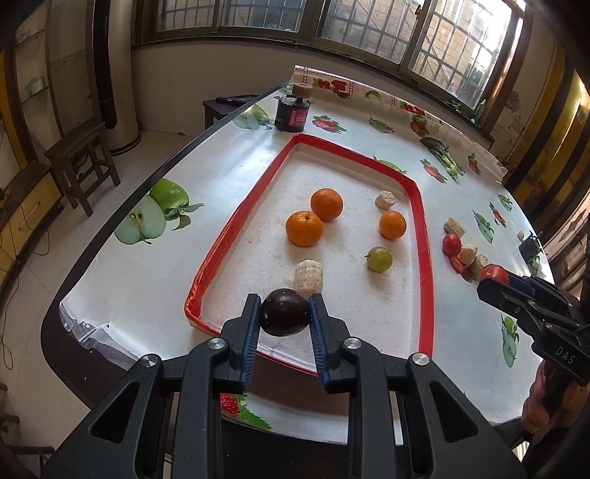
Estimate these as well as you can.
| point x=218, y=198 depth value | 9.7 inches |
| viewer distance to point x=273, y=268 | 8.1 inches |
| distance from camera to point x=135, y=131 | 57.4 inches |
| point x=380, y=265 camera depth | 8.3 inches |
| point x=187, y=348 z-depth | 5.8 inches |
